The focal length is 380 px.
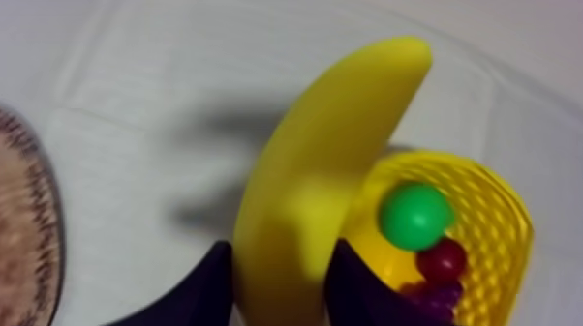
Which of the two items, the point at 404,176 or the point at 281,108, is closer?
the point at 404,176

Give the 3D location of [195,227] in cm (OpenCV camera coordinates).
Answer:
(-8.8, 5.9, 33.2)

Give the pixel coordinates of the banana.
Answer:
(335,168)

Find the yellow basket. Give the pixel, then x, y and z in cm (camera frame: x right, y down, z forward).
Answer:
[502, 226], at (19.0, 5.7, 29.8)

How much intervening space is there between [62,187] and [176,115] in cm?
13.7

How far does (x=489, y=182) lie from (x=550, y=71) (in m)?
0.25

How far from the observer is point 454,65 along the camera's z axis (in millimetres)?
384

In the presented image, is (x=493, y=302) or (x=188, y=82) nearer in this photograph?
(x=493, y=302)

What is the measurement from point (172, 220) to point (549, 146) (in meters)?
0.44

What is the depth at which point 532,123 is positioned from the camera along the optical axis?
0.39 metres

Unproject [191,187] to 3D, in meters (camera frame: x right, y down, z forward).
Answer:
(-0.092, 0.022, 0.336)

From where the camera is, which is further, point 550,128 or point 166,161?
point 550,128

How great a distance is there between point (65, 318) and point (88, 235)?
0.09m

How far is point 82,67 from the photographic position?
13.22 inches

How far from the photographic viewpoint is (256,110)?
0.35 m

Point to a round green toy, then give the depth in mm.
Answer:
[415, 216], 302 mm

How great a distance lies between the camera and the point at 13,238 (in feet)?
1.00

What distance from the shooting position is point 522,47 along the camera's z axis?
384 millimetres

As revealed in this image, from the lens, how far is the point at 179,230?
33.0cm

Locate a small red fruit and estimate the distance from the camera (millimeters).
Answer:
(441, 261), 314 millimeters

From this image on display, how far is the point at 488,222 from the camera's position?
31.2 cm
